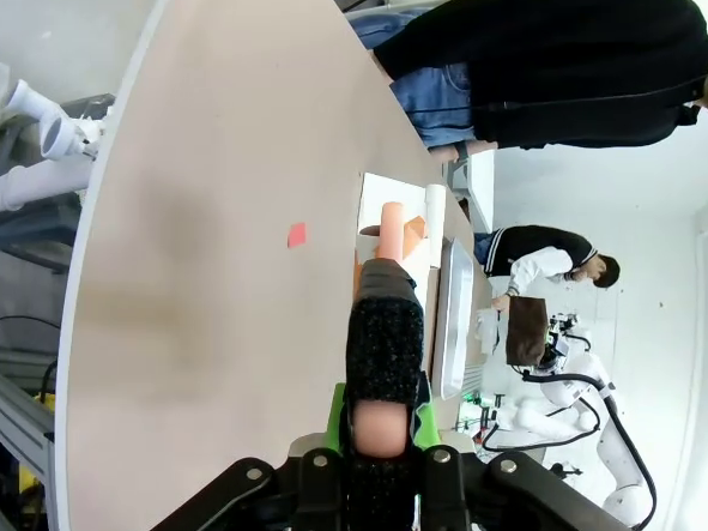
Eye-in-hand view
Query: Please report the distance between the lens and the surface at <521, 471>. Reply in plain English.
Result: The surface at <521, 471> sits 9.9 centimetres from the camera.
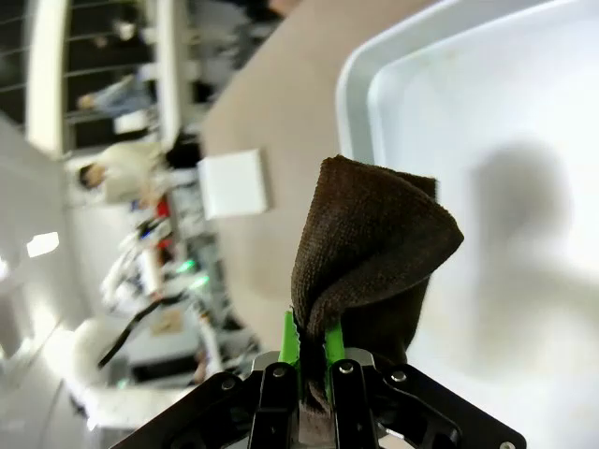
Query: Please report the distance between the lens and the surface at <78, 205>. Reply in plain English.
Result: The surface at <78, 205> sits 425.9 centimetres from the camera.
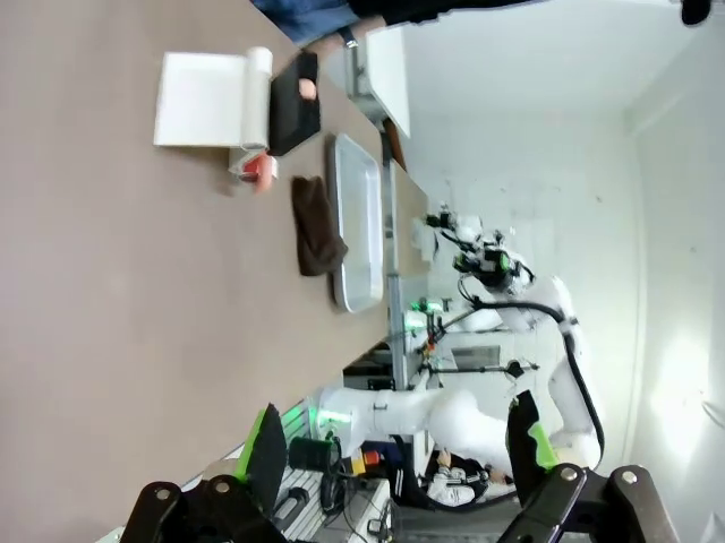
Query: Please report the distance between the lens and the surface at <680, 361>. Reply in plain English.
Result: The surface at <680, 361> sits 238.1 centimetres from the camera.
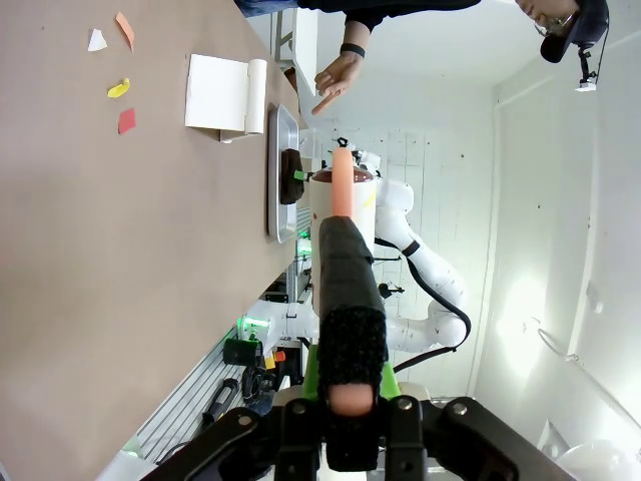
Query: Please report the distance between the lens and the surface at <152, 14>. Reply in plain English.
Result: The surface at <152, 14> sits 31.4 centimetres from the camera.
